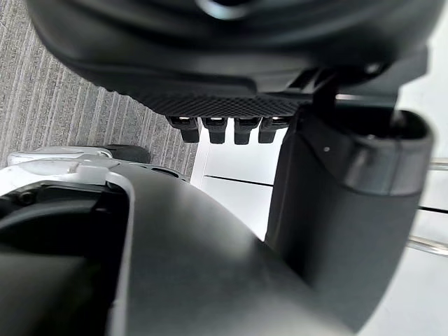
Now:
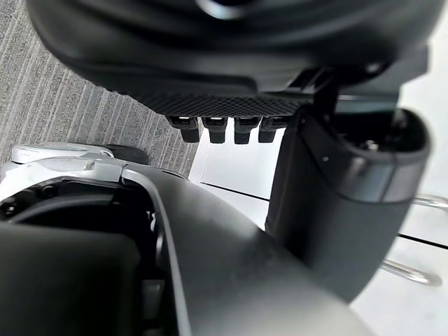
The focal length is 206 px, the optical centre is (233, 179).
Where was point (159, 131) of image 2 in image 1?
[158, 127]
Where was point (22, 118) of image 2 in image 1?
[22, 126]
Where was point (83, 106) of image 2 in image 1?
[80, 108]
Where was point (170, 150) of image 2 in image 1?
[171, 145]
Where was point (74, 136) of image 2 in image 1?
[74, 139]
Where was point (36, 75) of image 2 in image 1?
[30, 81]
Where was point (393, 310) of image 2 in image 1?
[413, 288]
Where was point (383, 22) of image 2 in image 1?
on the gripper
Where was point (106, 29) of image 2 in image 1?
on the gripper
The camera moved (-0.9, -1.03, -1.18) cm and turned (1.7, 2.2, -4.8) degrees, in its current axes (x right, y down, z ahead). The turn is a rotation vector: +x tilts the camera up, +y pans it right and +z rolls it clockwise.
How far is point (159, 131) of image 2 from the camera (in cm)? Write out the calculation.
In image 1: (158, 127)
Lens distortion: small
Without the rotation = (158, 127) rotated by (-1.7, -2.2, 4.8) degrees = (154, 126)
Disparity in x = 154 − 159 = -5 px, too small to triangulate
Depth by eye ≈ 60.2 cm
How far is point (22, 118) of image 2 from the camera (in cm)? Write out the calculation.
In image 1: (22, 126)
Lens distortion: too large to triangulate
Depth by eye ≈ 44.4 cm
